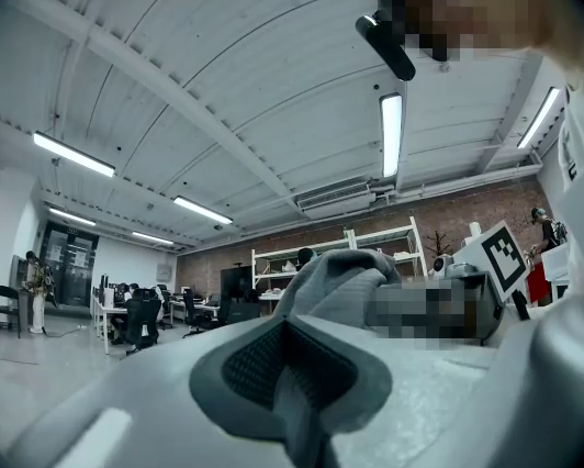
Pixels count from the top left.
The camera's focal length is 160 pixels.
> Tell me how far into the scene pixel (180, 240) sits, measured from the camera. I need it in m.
4.712 m.
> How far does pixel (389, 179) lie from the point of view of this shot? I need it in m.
2.699 m.
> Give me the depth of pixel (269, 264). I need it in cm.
379.8 cm.
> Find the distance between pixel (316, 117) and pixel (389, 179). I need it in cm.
185.3 cm.
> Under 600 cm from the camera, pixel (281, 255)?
Yes.
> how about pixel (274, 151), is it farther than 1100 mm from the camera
Yes.
